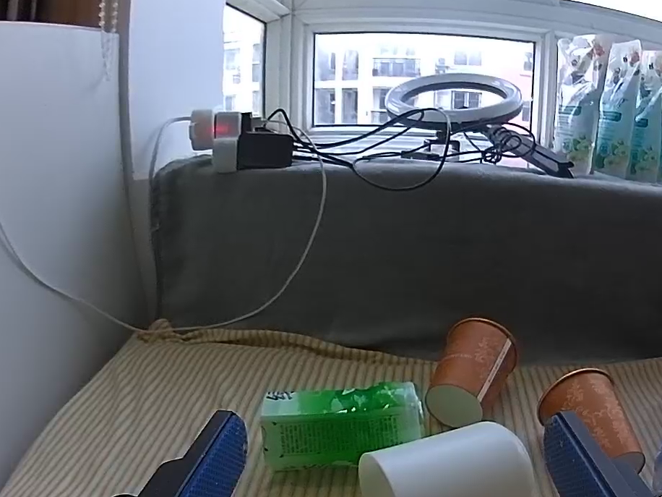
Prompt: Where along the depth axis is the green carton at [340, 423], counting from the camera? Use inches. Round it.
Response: 12 inches

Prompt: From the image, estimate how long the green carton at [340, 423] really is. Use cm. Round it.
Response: 12 centimetres

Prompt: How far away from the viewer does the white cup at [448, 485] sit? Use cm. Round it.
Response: 23 centimetres

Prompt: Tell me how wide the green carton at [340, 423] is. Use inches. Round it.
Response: 2 inches

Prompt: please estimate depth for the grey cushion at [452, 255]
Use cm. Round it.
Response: 49 centimetres

